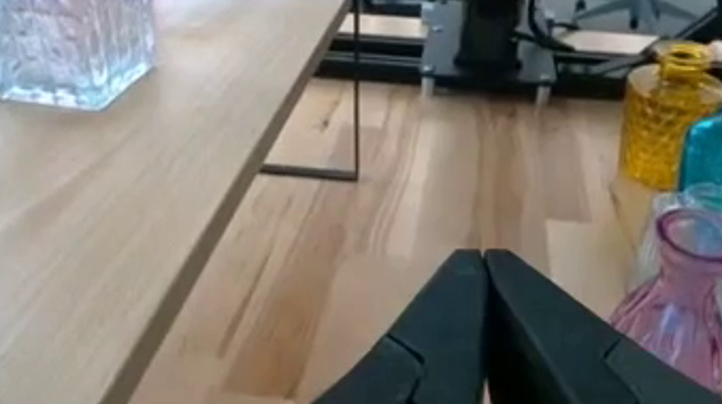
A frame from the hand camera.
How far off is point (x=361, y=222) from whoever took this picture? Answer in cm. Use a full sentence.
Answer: The camera sees point (x=361, y=222) at a depth of 47.5 centimeters.
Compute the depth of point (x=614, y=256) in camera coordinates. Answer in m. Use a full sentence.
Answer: Point (x=614, y=256) sits 0.440 meters from the camera.
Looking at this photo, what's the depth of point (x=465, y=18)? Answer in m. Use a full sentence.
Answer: In this image, the depth of point (x=465, y=18) is roughly 0.625 meters.
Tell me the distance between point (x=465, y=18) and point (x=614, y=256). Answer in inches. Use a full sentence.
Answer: The vector from point (x=465, y=18) to point (x=614, y=256) has a length of 11.2 inches.
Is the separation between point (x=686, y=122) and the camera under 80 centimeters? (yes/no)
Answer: Yes.
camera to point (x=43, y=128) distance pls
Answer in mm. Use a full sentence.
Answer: Along the camera's viewing axis, point (x=43, y=128) is 279 millimeters out.
